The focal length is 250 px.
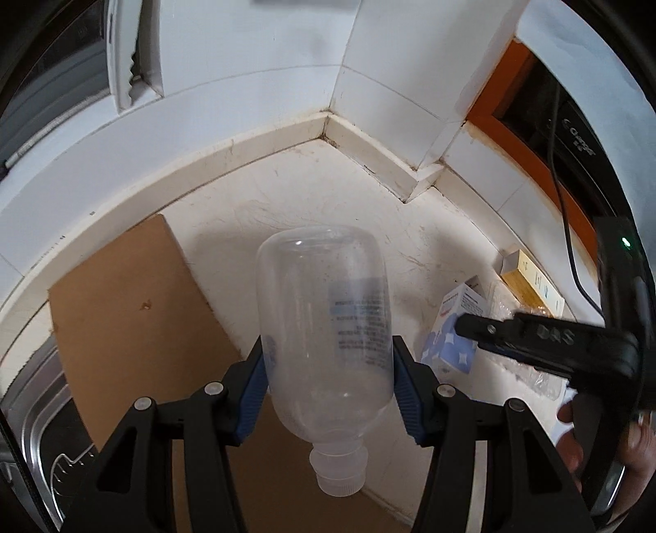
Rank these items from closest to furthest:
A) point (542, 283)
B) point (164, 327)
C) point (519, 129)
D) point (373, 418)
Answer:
point (373, 418) < point (164, 327) < point (519, 129) < point (542, 283)

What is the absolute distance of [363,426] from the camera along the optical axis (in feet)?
0.303

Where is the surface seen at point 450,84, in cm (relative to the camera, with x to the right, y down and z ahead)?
(12.3, -19.3, 17.3)

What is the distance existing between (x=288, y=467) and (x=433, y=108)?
0.350m

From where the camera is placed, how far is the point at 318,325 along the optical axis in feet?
0.312

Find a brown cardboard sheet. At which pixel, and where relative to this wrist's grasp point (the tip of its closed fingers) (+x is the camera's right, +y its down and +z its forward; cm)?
[135,320], offset (-15.4, 0.0, 2.9)

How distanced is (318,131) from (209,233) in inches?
8.32

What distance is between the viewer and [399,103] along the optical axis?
0.229 metres

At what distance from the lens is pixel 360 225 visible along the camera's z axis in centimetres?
26.1

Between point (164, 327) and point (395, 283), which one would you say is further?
point (395, 283)

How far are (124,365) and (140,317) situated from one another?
43 millimetres

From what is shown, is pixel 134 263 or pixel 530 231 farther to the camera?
pixel 530 231

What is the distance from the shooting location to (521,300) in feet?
0.846

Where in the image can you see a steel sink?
[37,414]

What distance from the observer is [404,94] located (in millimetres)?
218

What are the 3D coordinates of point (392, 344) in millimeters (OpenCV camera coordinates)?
(28, 29, 105)

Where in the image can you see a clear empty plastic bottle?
(328, 324)

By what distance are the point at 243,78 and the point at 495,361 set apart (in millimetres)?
391

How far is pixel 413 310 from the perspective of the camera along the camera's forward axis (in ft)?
0.748

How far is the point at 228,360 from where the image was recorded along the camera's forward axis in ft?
0.555
